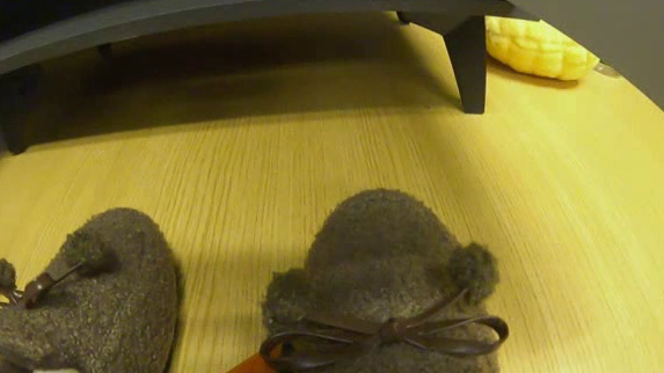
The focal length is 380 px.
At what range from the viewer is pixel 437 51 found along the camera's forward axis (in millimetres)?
416

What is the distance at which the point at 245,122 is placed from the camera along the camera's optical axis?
0.307m

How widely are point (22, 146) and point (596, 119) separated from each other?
2.001 feet

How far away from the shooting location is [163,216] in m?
0.230

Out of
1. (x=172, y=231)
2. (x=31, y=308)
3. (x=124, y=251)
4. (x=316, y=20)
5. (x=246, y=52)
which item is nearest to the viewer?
(x=31, y=308)

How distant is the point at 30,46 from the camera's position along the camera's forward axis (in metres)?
0.198

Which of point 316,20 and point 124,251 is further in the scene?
point 316,20

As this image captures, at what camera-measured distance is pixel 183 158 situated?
10.79 inches

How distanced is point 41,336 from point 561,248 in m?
0.285

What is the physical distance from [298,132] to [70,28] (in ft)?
0.713

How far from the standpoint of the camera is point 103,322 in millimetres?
121

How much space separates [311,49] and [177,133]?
21.2 cm

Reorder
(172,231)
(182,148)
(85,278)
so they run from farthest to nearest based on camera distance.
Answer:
(182,148), (172,231), (85,278)

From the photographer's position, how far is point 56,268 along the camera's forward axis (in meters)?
0.123

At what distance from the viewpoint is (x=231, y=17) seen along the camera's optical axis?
0.218 metres

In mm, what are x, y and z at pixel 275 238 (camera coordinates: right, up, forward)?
(-34, -35, 218)

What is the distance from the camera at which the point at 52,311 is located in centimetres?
11.1

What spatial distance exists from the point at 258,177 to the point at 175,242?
78mm

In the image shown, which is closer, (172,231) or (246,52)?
(172,231)

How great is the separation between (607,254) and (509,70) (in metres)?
0.282

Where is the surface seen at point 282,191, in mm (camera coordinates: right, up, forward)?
(-33, -4, 247)

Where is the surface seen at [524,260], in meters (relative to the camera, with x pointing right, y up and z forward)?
(0.119, -0.051, 0.204)

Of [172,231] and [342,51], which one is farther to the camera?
[342,51]
